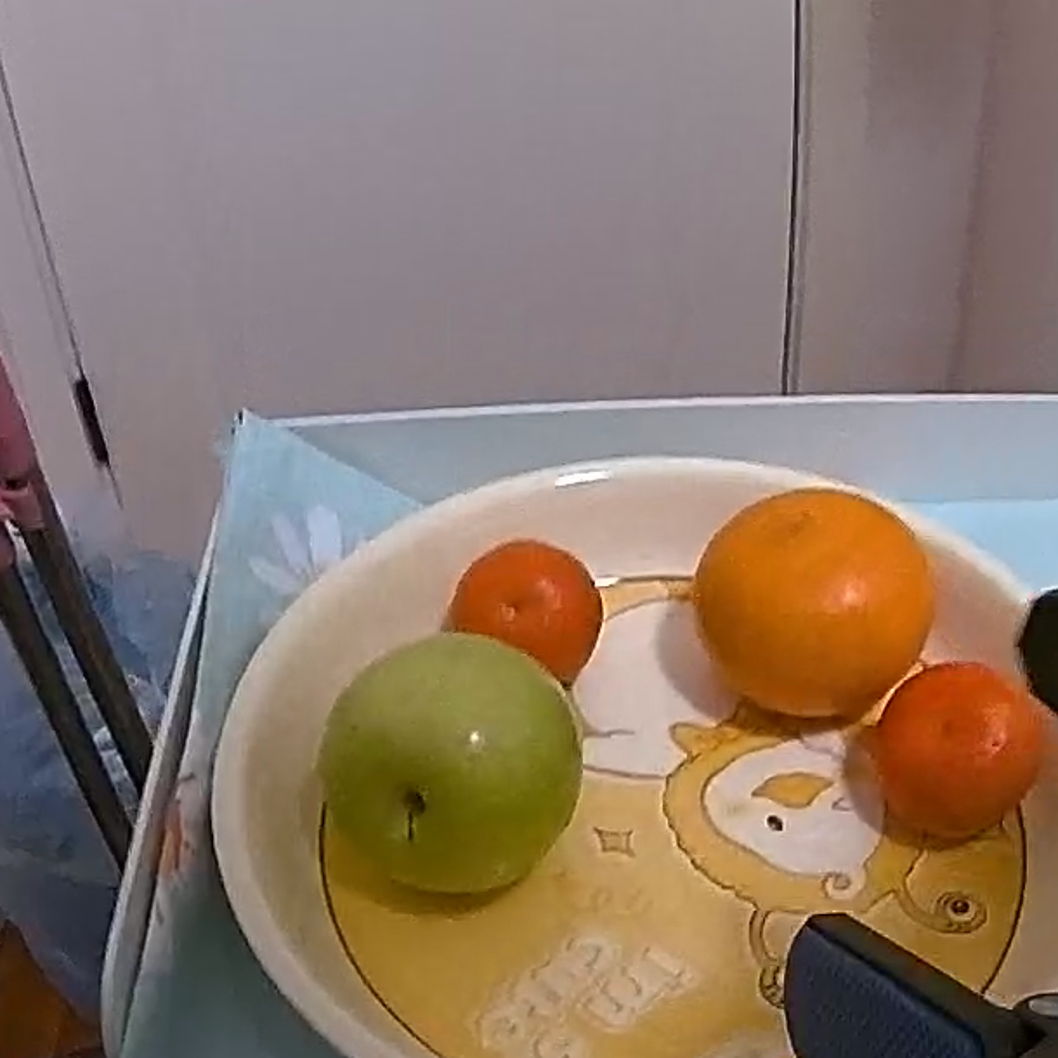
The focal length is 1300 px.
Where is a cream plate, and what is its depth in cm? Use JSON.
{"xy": [595, 1017], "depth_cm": 24.8}
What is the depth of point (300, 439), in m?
0.35
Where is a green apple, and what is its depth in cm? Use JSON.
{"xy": [451, 751], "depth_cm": 24.7}
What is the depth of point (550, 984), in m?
0.26
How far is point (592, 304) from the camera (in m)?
1.26
